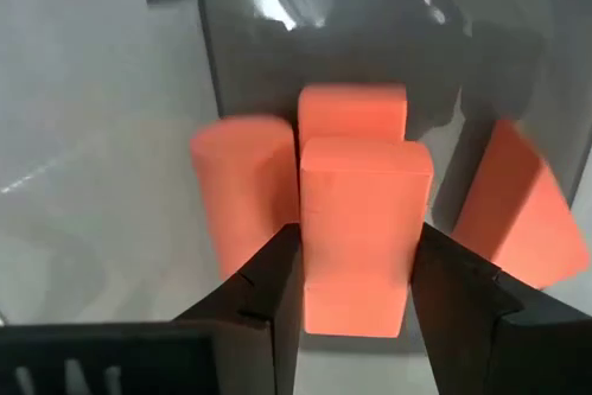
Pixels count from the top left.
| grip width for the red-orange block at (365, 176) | 28 millimetres. |
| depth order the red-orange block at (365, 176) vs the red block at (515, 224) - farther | The red block. |
